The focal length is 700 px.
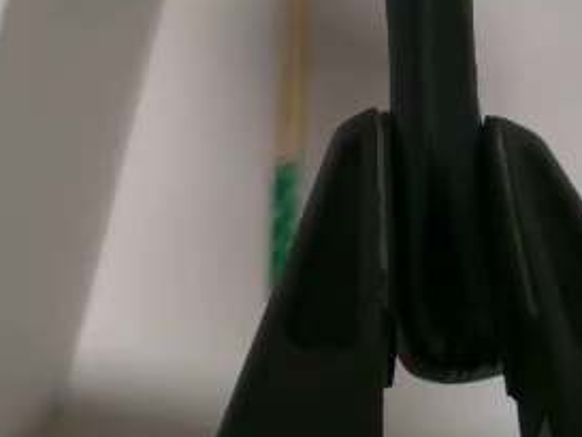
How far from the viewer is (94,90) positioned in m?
0.337

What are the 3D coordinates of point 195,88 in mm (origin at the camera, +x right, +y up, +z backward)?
(-52, 72, -388)

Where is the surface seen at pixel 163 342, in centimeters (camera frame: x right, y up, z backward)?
(-6.5, -6.4, -38.2)

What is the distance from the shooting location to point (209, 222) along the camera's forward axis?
383 mm

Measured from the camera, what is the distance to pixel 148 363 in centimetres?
38.2

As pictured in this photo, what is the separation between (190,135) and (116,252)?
0.240 feet

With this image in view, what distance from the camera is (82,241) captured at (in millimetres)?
362

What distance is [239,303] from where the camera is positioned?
14.86 inches

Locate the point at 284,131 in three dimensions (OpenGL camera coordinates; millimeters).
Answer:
(-3, 48, -379)

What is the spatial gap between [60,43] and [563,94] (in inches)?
9.85

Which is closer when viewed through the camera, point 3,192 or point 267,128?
point 3,192

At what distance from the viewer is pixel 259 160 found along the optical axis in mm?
382

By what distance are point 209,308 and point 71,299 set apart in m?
0.068

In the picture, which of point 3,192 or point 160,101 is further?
point 160,101

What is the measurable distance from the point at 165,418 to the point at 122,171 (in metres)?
0.131

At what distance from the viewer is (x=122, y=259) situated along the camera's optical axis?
0.384 meters

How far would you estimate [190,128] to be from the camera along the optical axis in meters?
0.386

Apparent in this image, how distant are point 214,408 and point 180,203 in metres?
0.108

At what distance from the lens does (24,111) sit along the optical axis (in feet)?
0.940

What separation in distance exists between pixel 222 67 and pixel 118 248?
0.112m
